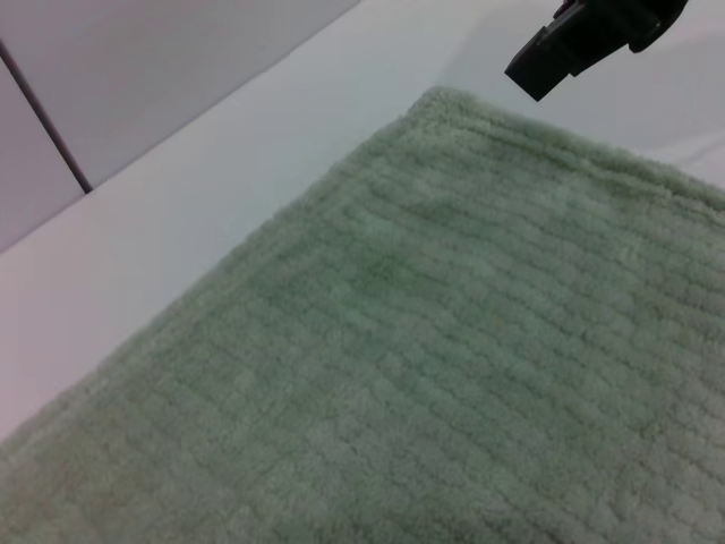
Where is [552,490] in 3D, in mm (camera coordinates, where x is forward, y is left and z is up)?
(218, -62, -67)

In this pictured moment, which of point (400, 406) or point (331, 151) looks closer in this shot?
point (400, 406)

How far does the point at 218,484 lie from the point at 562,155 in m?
0.20

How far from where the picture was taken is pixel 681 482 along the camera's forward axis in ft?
0.70

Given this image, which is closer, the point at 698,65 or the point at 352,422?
the point at 352,422

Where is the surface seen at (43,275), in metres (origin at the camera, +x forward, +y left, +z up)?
(0.323, 0.144, 0.000)

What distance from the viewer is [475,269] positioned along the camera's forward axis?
0.28 m

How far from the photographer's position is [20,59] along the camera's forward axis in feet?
0.99

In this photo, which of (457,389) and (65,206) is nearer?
(457,389)

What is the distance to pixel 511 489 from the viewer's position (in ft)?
0.72

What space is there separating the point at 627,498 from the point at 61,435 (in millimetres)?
197

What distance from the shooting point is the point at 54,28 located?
0.30 metres

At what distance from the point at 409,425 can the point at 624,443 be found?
0.07 m

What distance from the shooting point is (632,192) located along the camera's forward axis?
11.34 inches

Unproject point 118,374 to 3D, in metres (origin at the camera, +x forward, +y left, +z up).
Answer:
(0.274, 0.093, -0.039)

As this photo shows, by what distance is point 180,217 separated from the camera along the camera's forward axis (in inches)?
13.12

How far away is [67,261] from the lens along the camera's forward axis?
327 mm

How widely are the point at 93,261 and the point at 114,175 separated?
0.06 meters

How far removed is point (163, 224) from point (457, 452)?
0.596 ft

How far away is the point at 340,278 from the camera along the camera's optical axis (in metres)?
0.29

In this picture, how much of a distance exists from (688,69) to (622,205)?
0.334 ft
